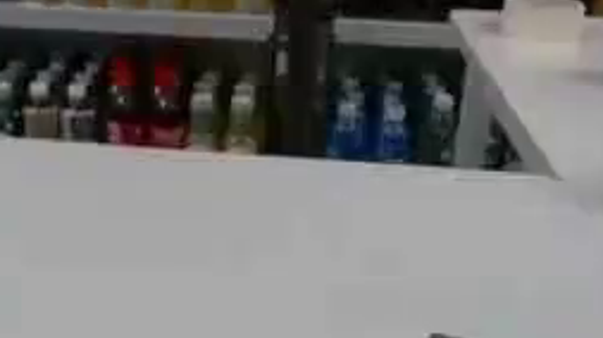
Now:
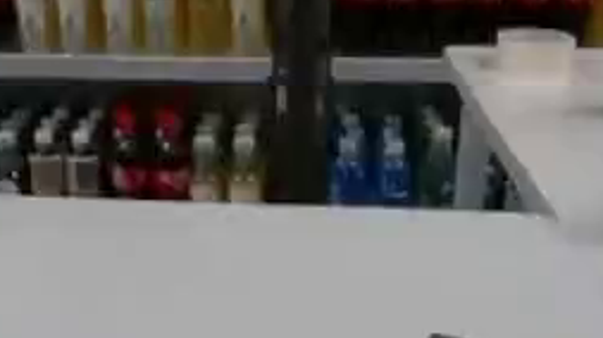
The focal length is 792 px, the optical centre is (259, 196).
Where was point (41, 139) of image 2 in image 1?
[37, 91]
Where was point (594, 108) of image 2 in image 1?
[601, 76]
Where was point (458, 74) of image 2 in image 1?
[464, 40]
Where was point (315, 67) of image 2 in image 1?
[317, 29]
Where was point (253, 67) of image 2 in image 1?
[254, 25]
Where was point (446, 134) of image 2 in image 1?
[448, 101]
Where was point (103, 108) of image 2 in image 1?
[100, 62]
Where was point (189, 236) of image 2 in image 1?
[184, 186]
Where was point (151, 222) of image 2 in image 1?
[145, 170]
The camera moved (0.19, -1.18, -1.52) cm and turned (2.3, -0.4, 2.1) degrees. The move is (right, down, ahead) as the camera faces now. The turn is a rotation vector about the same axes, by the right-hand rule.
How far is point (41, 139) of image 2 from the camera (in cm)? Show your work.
Match in image 1: (37, 91)
Lens distortion: small
Corrected for the turn = (37, 91) rotated by (-2.3, 0.4, -2.1) degrees = (41, 131)
Disparity in y = 131 - 139 = -8 px, too small to triangulate
Depth ≈ 138.5 cm
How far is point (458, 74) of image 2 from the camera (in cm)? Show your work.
Match in image 1: (464, 40)
Lens distortion: small
Corrected for the turn = (464, 40) rotated by (-2.3, 0.4, -2.1) degrees = (463, 65)
Disparity in y = 65 - 74 = -9 px, too small to triangulate
Depth ≈ 102.0 cm
